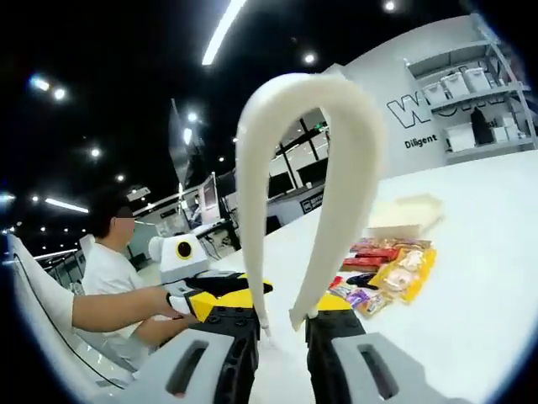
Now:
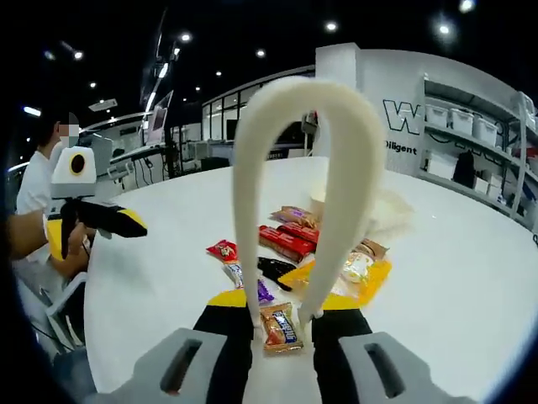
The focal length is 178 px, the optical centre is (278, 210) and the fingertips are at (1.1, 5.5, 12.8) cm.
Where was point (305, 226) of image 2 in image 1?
[373, 248]
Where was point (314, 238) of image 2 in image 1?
[382, 253]
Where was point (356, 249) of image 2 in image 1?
[410, 249]
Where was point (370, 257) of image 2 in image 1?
[420, 251]
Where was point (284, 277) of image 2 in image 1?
[372, 281]
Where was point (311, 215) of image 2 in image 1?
[375, 239]
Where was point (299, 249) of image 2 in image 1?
[375, 263]
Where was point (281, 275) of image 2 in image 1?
[368, 281]
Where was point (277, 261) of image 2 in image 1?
[364, 275]
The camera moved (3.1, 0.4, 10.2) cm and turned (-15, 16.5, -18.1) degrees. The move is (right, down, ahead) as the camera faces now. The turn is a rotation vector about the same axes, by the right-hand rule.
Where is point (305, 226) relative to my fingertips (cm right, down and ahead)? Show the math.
Match in image 1: (373, 248)
Lens distortion: too large to triangulate
Depth ≈ 24.4 cm
Right of the camera = (x - centre x) · depth / focal length = (305 - 278) · 24.4 / 178 = 3.7 cm
Down from the camera = (y - centre y) · depth / focal length = (226 - 210) · 24.4 / 178 = 2.2 cm
From the fingertips = (right, down, depth) - fingertips = (3.7, 2.2, 24.4) - (1.1, 5.5, 12.8) = (2.6, -3.3, 11.6) cm
Between the fingers? no
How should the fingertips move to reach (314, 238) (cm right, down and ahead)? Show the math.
Match in image 1: (382, 253)
Lens distortion: too large to triangulate
Depth ≈ 21.4 cm
Right of the camera = (x - centre x) · depth / focal length = (314 - 278) · 21.4 / 178 = 4.3 cm
Down from the camera = (y - centre y) · depth / focal length = (238 - 210) · 21.4 / 178 = 3.4 cm
From the fingertips = (right, down, depth) - fingertips = (4.3, 3.4, 21.4) - (1.1, 5.5, 12.8) = (3.2, -2.1, 8.6) cm
Between the fingers? no
